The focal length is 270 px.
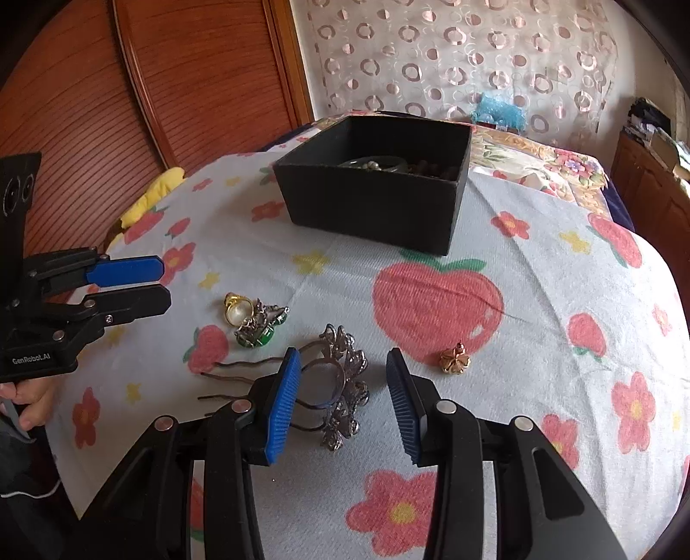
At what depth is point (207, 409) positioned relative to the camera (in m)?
0.124

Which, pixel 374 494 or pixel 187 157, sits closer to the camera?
pixel 374 494

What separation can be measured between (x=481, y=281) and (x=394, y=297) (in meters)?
0.057

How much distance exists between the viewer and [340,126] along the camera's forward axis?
0.224 m

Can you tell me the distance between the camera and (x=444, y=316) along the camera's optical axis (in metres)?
0.140

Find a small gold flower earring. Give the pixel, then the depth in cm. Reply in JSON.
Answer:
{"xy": [454, 361], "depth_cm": 11.8}

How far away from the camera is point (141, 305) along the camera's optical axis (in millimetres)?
114

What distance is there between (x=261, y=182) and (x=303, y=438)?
271mm

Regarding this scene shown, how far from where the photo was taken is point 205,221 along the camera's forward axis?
0.250 m

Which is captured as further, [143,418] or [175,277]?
[175,277]

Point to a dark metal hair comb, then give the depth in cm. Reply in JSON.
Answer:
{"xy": [340, 379], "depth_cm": 12.2}

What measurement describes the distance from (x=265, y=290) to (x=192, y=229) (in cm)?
14.6

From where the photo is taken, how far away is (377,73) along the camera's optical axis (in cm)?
147.4

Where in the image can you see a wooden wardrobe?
(151,86)

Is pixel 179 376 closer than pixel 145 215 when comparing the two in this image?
Yes

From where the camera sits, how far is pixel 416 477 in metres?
0.091

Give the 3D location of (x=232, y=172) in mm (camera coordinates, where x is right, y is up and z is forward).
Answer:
(-157, 168, 325)

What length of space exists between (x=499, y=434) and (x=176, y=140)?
1.021 metres

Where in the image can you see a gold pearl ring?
[236,307]

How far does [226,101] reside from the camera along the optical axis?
0.764 meters

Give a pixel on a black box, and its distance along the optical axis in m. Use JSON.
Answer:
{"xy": [375, 202], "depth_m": 0.158}

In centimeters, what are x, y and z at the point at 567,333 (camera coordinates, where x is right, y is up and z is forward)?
(13.5, -2.6, 11.6)
